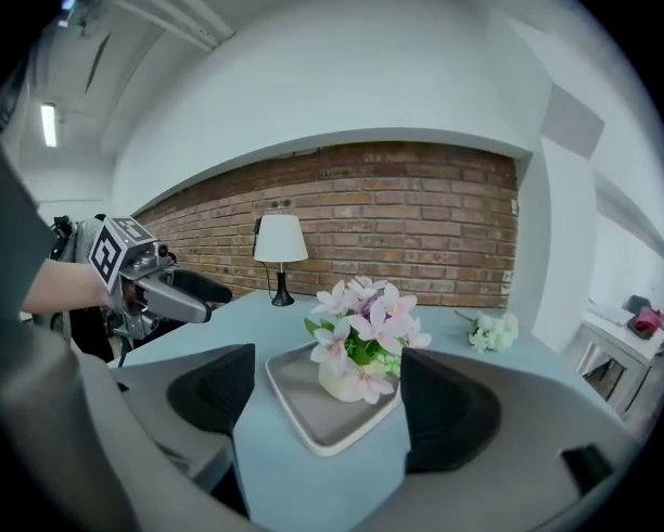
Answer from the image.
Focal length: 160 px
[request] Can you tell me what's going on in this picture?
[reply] Gripper jaws reach toward a pot of pink and white flowers on a tray, on a light blue table with a lamp and a brick wall behind it, while someone's arm and another gripper are at the left.
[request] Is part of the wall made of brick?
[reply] Yes, there is a stretch of reddish-brown brick behind the table.
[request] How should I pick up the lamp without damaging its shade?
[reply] Hold it by the dark base.
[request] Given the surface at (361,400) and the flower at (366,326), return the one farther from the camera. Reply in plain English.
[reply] Of the two, the surface at (361,400) and the flower at (366,326), the farther is the surface at (361,400).
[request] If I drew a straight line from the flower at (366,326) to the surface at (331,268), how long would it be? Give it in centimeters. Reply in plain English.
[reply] In the real scene, the flower at (366,326) and the surface at (331,268) are separated by 51.8 cm, point to point.
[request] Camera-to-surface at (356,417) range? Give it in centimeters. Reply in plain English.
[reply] The distance between the lens and the surface at (356,417) is 19.7 cm.
